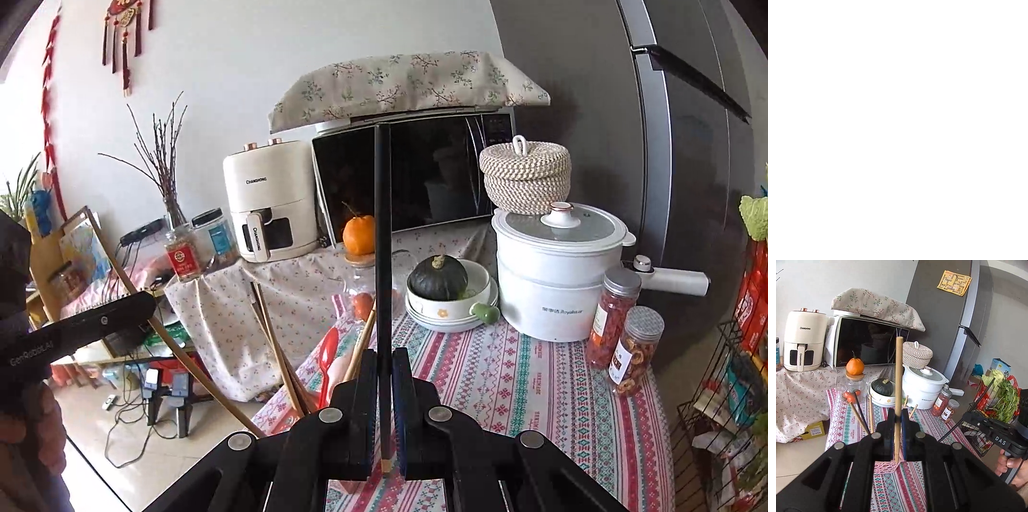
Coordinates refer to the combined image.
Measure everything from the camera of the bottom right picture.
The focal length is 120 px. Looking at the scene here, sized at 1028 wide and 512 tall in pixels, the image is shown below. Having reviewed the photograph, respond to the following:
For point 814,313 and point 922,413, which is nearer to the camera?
point 814,313

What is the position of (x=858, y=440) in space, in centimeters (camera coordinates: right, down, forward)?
(-14.3, 18.5, 35.3)

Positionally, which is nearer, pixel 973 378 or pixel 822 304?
pixel 822 304

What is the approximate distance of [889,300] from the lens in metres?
0.48

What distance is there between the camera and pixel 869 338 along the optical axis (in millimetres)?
558

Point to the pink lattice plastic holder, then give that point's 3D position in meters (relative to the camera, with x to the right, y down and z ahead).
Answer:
(886, 468), at (-0.038, 0.221, 0.261)

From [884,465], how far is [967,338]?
31.64 inches

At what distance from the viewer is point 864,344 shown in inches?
21.95

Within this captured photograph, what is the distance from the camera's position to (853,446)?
0.236 ft

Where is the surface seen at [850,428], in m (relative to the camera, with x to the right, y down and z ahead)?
(-0.187, 0.155, 0.386)

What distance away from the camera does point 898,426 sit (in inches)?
4.81

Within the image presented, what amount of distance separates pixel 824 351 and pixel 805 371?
15.1cm

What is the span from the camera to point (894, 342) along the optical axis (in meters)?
0.69

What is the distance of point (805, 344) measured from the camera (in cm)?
37.4

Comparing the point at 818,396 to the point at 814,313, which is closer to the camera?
the point at 814,313

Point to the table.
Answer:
(889, 488)

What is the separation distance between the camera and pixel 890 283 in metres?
0.70

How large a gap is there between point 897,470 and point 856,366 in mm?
412

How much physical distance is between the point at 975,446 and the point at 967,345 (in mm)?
678
